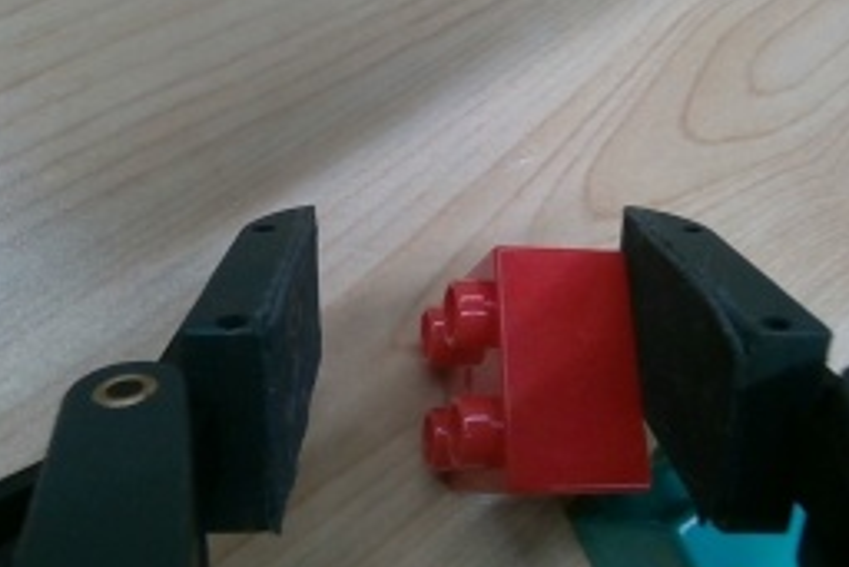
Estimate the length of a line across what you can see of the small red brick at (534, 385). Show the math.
Physical span ≈ 3.0 cm
Edges: (530, 246), (538, 494)
Span in pixels = sqrt((538 - 530)^2 + (494 - 246)^2) = 248 px
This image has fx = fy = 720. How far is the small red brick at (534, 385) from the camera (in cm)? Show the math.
Depth = focal length * physical span / span in pixels = 720 * 3.0 / 248 = 8.7 cm
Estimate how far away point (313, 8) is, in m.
0.14
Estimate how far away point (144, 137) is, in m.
0.12
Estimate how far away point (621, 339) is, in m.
0.09
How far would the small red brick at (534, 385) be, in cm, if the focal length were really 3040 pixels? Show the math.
Depth = focal length * physical span / span in pixels = 3040 * 3.0 / 248 = 36.8 cm
